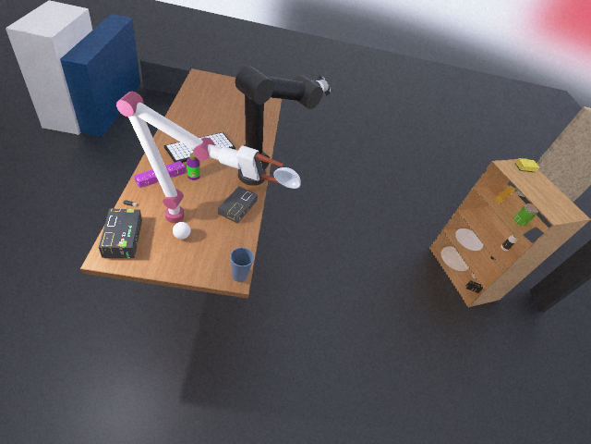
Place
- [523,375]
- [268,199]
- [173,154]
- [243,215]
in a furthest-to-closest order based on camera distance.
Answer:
[268,199] → [523,375] → [173,154] → [243,215]

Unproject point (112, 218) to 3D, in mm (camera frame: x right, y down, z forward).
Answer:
(-651, -11, 1325)

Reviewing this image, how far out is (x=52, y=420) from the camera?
1664 millimetres

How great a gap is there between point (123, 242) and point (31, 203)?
1629 millimetres

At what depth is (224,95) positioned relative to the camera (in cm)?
210.9

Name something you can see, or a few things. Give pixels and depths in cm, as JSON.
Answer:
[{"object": "box", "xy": [120, 233], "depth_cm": 128.9}, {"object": "cup", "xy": [241, 259], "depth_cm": 131.6}, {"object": "ball", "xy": [181, 230], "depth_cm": 135.1}, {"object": "bottle", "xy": [193, 167], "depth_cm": 156.3}]

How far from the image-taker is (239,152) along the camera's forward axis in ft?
3.78

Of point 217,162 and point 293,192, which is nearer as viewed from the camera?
point 217,162

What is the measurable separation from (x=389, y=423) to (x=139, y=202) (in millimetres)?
1627

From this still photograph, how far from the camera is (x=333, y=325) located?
7.339 feet

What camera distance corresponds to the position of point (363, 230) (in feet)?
9.22

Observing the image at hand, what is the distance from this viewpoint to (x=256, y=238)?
146.4 centimetres

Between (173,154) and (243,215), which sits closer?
(243,215)

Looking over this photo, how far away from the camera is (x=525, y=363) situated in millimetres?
2306

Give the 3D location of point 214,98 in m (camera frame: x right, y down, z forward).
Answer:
(-0.449, -0.685, 2.071)

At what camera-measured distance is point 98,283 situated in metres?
2.14

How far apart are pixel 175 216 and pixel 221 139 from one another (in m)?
0.56

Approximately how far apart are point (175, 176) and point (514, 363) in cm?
225.1
